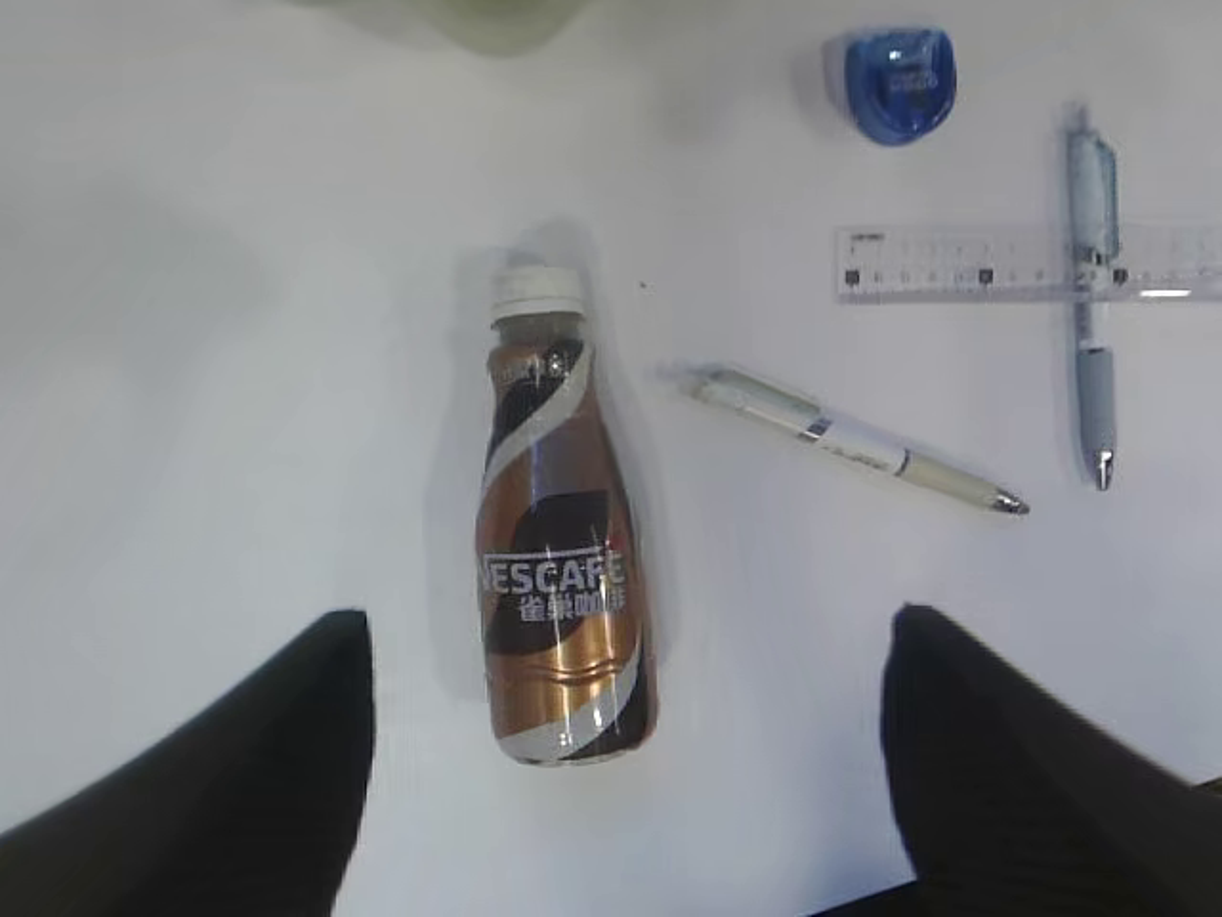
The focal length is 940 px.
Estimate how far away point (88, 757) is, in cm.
34.6
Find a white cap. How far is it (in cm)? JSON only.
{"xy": [531, 287], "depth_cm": 31.3}
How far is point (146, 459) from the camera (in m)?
0.341
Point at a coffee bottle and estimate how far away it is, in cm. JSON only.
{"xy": [562, 577], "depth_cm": 29.7}
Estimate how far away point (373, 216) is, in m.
0.342
